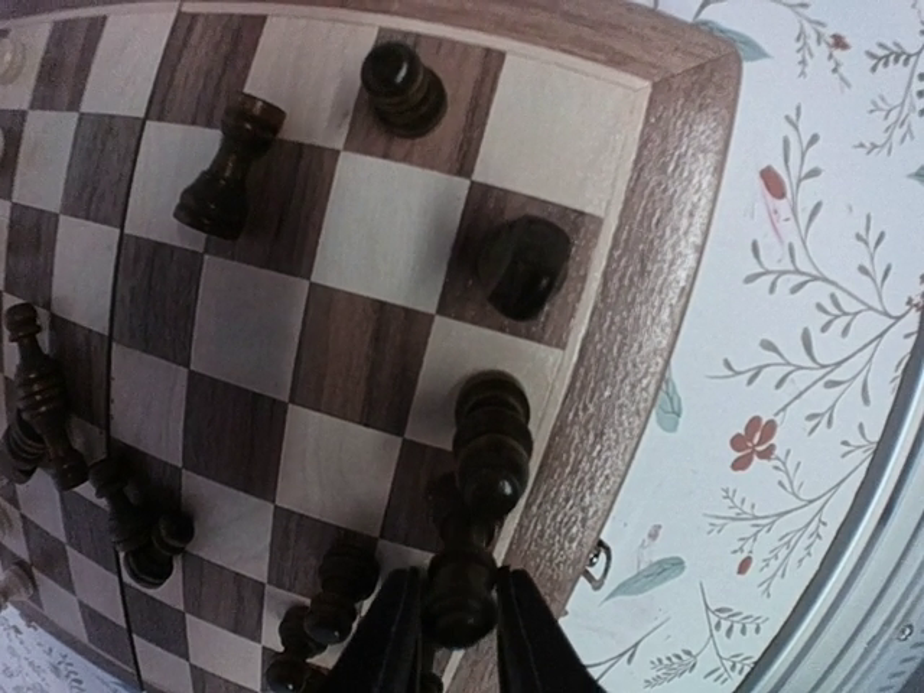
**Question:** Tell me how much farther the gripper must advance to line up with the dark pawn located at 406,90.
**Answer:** around 0.025m

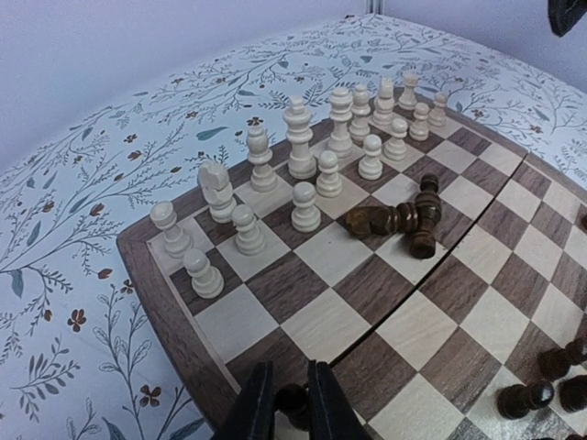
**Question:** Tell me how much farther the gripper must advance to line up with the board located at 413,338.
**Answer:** around 0.027m

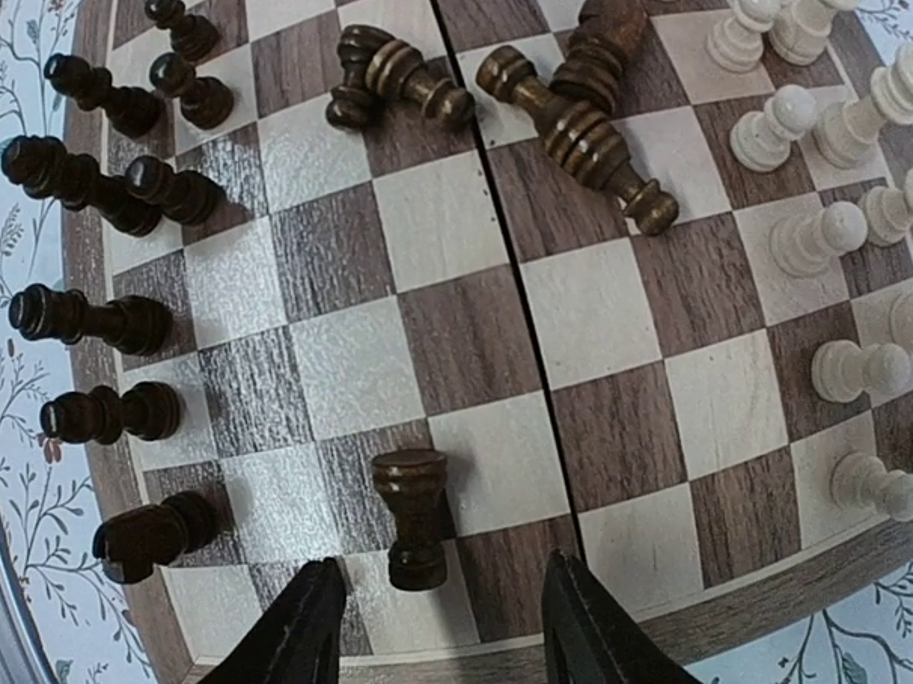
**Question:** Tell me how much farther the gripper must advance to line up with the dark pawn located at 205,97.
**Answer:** around 0.082m

